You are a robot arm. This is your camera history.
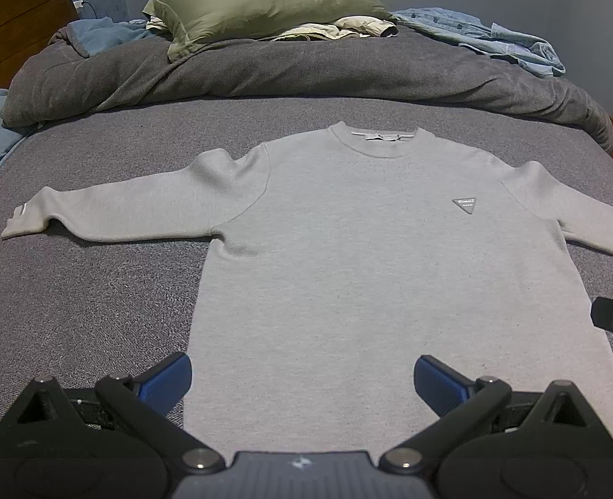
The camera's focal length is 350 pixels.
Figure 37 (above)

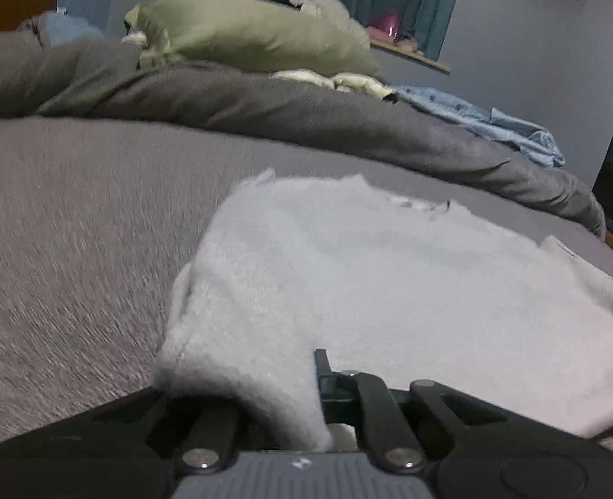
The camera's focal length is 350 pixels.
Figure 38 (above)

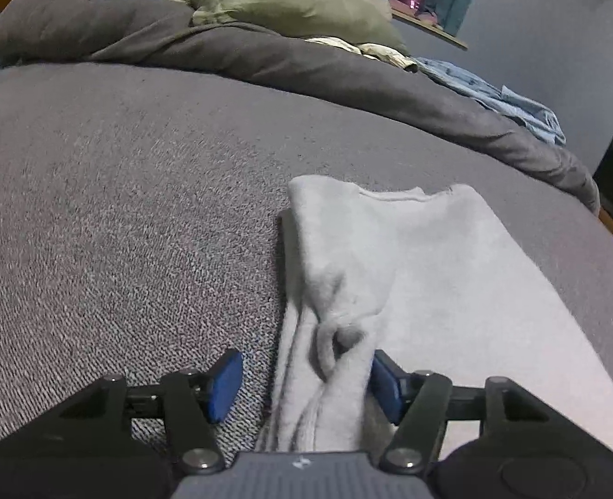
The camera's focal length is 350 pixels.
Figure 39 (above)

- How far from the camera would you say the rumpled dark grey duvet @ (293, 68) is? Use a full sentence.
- The distance between the lens and the rumpled dark grey duvet @ (293, 68) is 68.3cm.
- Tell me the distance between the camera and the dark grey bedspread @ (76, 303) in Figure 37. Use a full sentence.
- The depth of the dark grey bedspread @ (76, 303) in Figure 37 is 40.6cm.
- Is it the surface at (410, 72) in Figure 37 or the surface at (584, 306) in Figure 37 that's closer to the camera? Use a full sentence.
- Of the surface at (410, 72) in Figure 37 and the surface at (584, 306) in Figure 37, the one in front from the camera's view is the surface at (584, 306) in Figure 37.
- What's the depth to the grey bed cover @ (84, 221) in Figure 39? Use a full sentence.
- The camera is separated from the grey bed cover @ (84, 221) in Figure 39 by 24.8cm.
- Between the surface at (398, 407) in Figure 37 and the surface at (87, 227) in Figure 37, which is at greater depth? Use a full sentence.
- Between the surface at (398, 407) in Figure 37 and the surface at (87, 227) in Figure 37, the greater distance from the camera belongs to the surface at (87, 227) in Figure 37.
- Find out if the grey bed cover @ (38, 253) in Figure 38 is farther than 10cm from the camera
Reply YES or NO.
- YES
